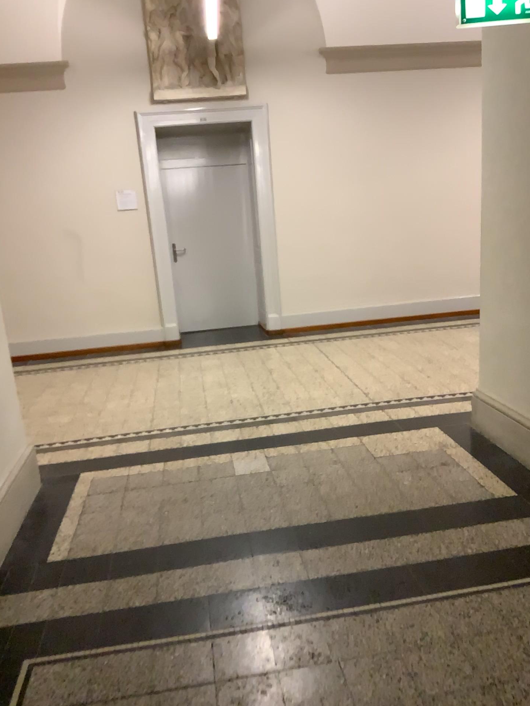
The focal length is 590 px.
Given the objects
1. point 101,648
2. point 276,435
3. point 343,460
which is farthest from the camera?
point 276,435

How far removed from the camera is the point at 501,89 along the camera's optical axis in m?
3.00

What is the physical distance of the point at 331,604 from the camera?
2.20m

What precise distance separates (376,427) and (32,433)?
2.41 meters

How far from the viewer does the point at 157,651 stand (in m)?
2.03

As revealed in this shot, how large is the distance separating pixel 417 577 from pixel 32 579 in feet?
5.18

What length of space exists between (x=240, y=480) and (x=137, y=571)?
900mm

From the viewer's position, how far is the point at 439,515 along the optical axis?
9.04 ft

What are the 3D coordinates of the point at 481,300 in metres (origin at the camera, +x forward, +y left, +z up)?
(3.44, -1.26, 0.31)

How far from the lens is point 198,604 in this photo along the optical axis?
7.40ft

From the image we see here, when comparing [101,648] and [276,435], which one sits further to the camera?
[276,435]

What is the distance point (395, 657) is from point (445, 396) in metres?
2.61

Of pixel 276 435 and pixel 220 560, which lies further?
pixel 276 435

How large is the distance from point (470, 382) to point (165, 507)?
8.92ft

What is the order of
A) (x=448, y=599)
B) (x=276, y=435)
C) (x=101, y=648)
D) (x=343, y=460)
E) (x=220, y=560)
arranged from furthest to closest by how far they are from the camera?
1. (x=276, y=435)
2. (x=343, y=460)
3. (x=220, y=560)
4. (x=448, y=599)
5. (x=101, y=648)

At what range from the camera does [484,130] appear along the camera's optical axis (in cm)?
313

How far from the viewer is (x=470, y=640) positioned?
6.52 feet

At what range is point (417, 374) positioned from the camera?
4.89m

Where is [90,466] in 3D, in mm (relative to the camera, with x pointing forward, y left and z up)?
(3576, 1053, -685)

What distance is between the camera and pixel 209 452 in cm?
369

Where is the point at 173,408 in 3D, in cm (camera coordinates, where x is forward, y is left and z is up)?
(454, 70, -42)

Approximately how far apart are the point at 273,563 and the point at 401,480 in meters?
0.96
